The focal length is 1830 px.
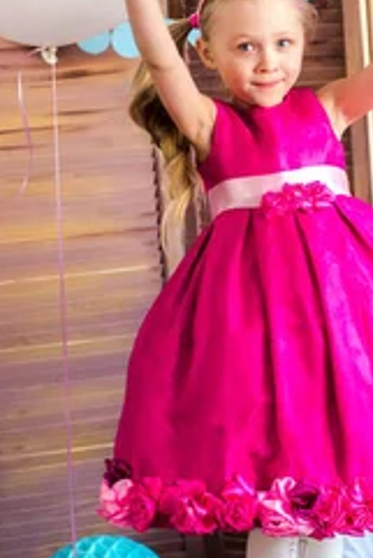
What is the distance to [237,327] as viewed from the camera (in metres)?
2.29

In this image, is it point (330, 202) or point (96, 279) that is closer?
point (330, 202)

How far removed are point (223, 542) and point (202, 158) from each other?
1.13 metres

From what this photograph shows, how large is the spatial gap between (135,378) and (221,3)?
0.51 metres

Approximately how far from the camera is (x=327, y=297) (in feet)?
7.52

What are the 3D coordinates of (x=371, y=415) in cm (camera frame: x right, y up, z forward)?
(23, -17, 227)

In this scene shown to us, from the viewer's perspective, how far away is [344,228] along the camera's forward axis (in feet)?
7.78

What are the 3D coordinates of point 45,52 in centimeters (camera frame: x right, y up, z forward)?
(-20, 31, 253)

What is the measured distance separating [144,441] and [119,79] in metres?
1.14

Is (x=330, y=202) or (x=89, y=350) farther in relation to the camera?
(x=89, y=350)

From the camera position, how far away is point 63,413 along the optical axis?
334 centimetres

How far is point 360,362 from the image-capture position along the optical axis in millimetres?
2283

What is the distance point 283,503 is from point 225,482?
77mm

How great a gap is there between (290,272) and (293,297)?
0.04 m

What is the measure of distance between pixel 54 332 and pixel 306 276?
1098 millimetres

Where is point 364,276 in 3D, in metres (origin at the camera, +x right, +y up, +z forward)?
(0.23, 0.00, 2.33)

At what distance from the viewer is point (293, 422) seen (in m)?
2.25

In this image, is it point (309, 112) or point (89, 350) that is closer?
point (309, 112)

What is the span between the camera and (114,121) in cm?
333

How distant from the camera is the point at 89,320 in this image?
11.0ft

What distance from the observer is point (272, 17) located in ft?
7.82
